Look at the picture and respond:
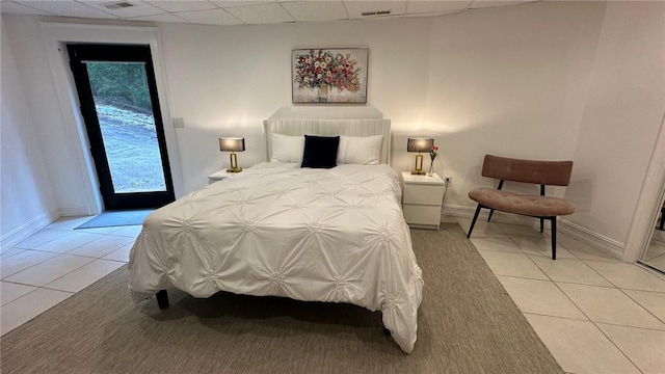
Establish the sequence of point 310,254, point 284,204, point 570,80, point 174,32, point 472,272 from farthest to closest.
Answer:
point 174,32
point 570,80
point 472,272
point 284,204
point 310,254

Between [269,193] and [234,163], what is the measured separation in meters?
2.02

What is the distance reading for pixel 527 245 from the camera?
107 inches

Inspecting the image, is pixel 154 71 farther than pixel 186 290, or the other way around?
pixel 154 71

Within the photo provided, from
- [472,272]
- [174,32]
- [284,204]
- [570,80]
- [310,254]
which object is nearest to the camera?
[310,254]

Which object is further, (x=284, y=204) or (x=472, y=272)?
(x=472, y=272)

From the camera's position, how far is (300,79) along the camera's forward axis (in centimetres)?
350

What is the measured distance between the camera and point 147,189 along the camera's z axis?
3906 millimetres

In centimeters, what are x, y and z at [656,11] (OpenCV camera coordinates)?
(262, -142, 221)

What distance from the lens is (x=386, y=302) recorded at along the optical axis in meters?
1.46

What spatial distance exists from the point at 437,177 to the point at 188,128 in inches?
131

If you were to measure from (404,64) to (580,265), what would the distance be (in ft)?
8.76

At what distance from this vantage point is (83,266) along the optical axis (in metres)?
2.42

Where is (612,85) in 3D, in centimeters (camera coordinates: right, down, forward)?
(262, -95, 255)

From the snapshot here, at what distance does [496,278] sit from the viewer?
2.17 m

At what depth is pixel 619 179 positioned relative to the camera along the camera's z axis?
98.1 inches

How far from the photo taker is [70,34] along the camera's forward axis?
317cm

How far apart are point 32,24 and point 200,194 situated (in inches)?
126

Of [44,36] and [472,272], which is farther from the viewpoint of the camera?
[44,36]

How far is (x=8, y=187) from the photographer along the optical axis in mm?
2885

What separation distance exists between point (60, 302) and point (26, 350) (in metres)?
0.47

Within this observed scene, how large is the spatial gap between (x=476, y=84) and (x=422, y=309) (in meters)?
2.63

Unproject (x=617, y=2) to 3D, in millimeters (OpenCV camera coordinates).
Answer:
(2592, -1676, 2473)
